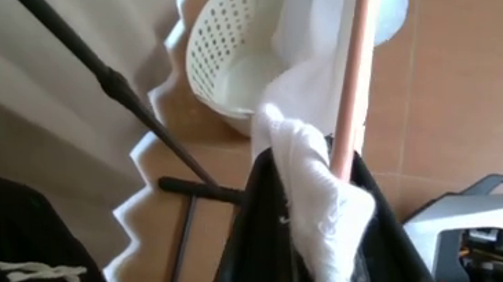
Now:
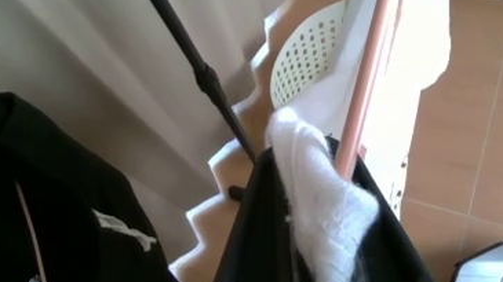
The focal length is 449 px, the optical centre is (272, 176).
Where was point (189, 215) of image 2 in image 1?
[116, 213]
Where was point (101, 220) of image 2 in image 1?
[13, 274]
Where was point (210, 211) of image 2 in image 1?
[139, 206]
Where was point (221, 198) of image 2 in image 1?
[149, 191]
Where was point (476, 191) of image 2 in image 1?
[404, 150]
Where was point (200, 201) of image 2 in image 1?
[126, 197]
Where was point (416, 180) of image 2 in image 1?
hidden
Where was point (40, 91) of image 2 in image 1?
out of view
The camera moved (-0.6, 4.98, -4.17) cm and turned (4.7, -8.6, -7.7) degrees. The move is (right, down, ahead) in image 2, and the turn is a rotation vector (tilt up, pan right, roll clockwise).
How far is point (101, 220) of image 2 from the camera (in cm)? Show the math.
In image 1: (13, 274)
Lens distortion: small
With the camera's turn undone = (13, 274) rotated by (-4.7, 8.6, 7.7) degrees = (80, 275)
Disparity in y = 275 - 220 = 55 px
Pixels from centre = 275 - 176 = 99 px
Depth = (focal length * move down - pixels from centre * move ahead) / disparity = (449 * 4.98 - 99 * (-4.17)) / 55 = (2236.02 - (-412.83)) / 55 = 2648.85 / 55 = 48.2 cm
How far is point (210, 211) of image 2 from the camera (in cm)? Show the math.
In image 1: (139, 206)
Lens distortion: small
With the camera's turn undone = (139, 206) rotated by (-4.7, 8.6, 7.7) degrees = (204, 228)
Disparity in y = 228 - 211 = 17 px
Pixels from centre = 228 - 176 = 52 px
Depth = (focal length * move down - pixels from centre * move ahead) / disparity = (449 * 4.98 - 52 * (-4.17)) / 17 = (2236.02 - (-216.84)) / 17 = 2452.86 / 17 = 144.3 cm
